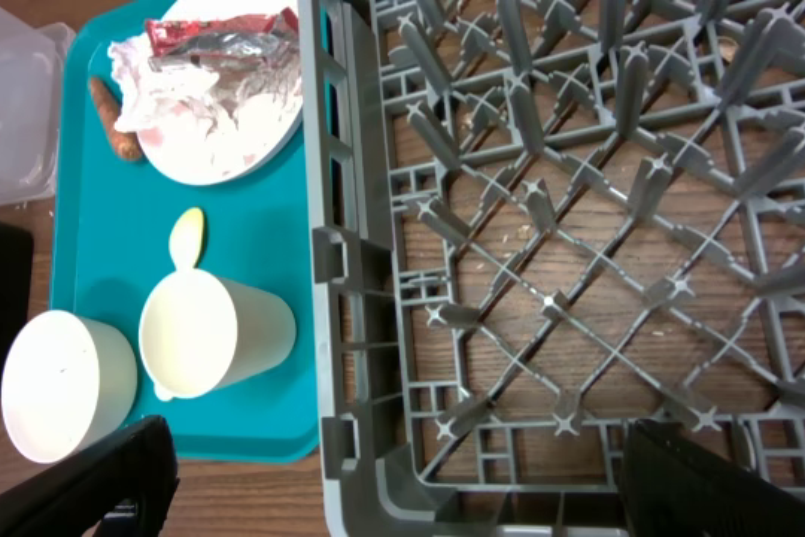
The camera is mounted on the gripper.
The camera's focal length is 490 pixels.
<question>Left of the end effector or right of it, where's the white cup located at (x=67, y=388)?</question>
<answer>Left</answer>
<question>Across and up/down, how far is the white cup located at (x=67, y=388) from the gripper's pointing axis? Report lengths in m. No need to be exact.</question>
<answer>0.29 meters left / 0.20 meters down</answer>
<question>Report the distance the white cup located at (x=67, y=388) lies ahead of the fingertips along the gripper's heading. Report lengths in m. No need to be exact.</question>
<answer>0.26 meters</answer>
